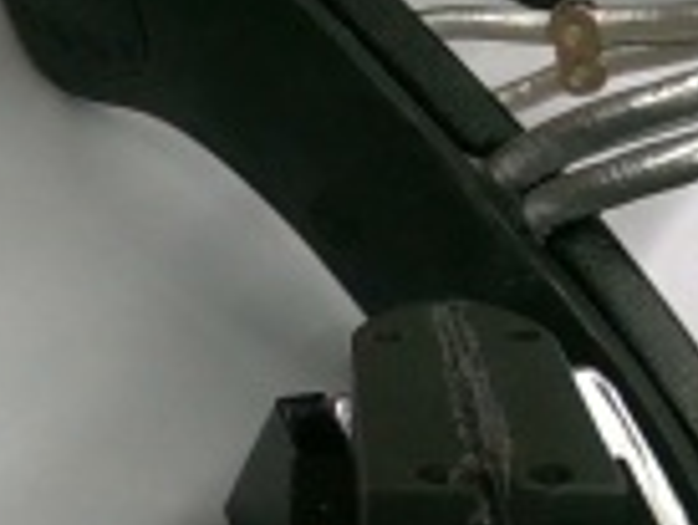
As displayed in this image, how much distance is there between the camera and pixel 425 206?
13.2 cm

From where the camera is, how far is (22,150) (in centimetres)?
20.5

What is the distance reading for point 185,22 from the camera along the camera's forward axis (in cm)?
16.3

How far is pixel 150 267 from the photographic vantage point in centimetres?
19.4

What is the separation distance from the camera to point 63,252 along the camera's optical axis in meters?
0.193

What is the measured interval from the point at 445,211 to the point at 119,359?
76 mm

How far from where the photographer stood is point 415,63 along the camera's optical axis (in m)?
0.126

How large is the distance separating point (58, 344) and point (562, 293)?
0.319 ft

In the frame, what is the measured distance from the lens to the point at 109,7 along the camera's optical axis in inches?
6.93

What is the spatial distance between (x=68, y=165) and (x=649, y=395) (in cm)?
12.8

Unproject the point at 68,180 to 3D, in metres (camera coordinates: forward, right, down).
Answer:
(0.202, -0.051, -0.015)

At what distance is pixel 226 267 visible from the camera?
0.641ft

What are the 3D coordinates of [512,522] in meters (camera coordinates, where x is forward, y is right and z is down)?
(0.077, 0.011, 0.018)

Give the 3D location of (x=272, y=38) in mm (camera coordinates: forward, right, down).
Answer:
(142, -10, -28)

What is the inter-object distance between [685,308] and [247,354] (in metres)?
0.079

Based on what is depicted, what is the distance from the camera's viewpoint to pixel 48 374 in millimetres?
179

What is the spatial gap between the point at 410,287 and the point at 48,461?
0.213 feet
